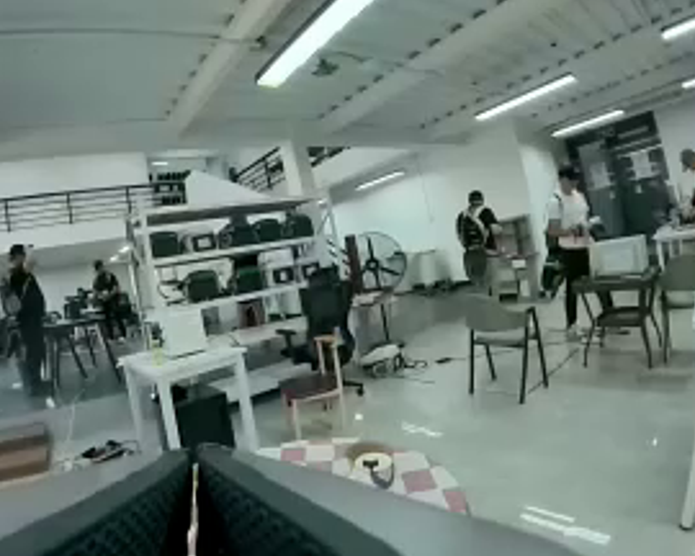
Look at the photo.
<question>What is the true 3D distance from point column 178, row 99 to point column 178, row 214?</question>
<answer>Roughly 1.07 m</answer>
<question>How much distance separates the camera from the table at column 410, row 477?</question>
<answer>Roughly 0.85 m</answer>
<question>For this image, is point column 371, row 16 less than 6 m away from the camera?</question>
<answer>Yep</answer>
